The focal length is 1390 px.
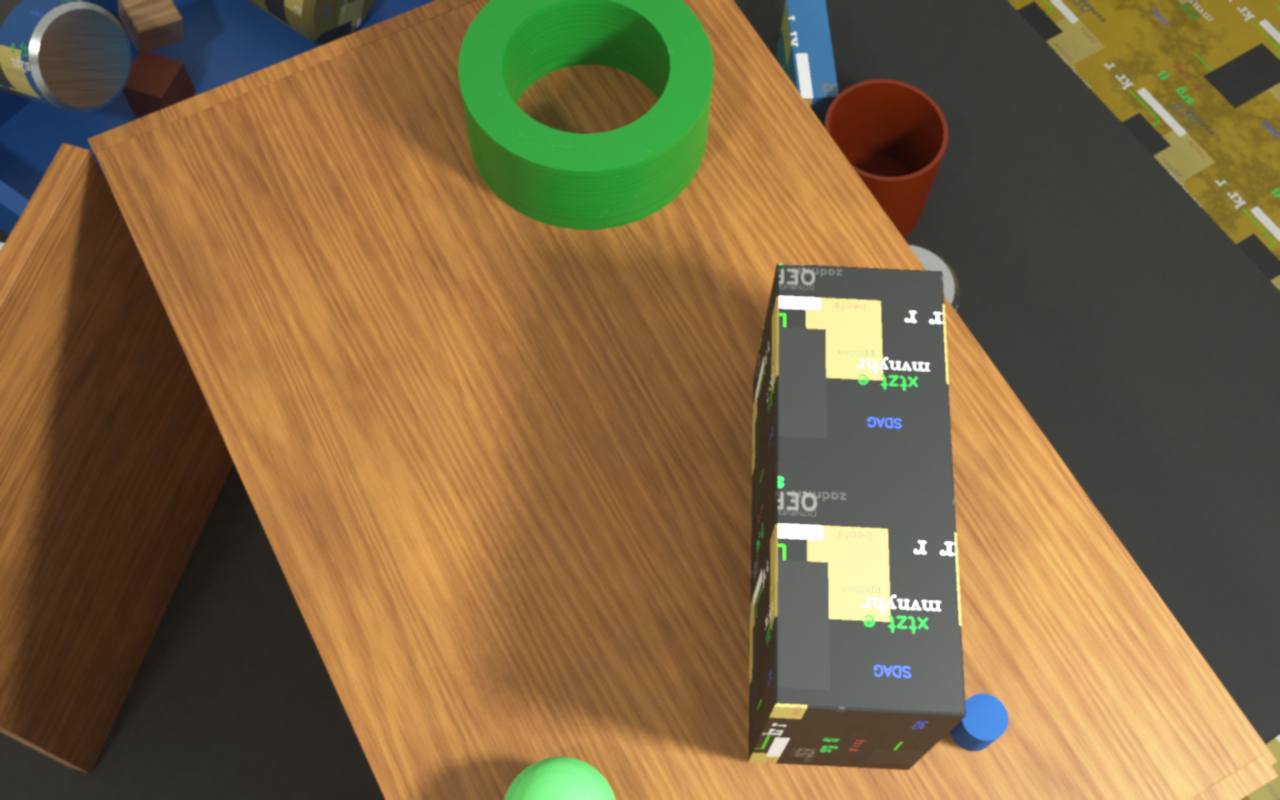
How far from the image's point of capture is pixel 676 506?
1.934 ft

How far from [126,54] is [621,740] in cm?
65.7

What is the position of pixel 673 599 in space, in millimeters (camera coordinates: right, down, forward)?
(14, 82, 572)

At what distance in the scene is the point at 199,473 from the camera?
892mm

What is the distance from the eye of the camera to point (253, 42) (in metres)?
1.092

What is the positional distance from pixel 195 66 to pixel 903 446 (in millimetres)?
783

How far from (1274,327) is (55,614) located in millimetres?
830

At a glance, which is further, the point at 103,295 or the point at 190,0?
the point at 190,0

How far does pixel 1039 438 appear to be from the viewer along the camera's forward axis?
0.605 metres

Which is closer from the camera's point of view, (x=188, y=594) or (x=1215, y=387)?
(x=188, y=594)

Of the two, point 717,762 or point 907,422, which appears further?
point 717,762

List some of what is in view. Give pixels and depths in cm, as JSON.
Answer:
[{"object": "cube", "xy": [156, 84], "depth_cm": 103.0}]

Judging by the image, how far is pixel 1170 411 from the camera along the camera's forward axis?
0.973 m

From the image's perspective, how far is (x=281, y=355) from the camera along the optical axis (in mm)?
616

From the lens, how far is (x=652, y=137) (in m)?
0.611

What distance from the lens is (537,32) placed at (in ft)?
2.139

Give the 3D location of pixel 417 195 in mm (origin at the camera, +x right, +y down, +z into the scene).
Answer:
(-104, -96, 653)

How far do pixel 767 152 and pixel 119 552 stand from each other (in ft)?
1.453
